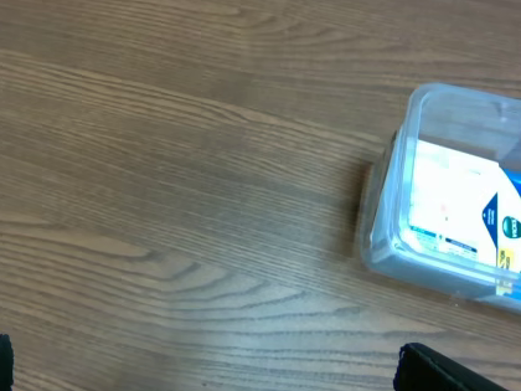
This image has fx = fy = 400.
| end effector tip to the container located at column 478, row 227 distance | 31 centimetres |
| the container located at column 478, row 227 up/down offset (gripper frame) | down by 7 centimetres |
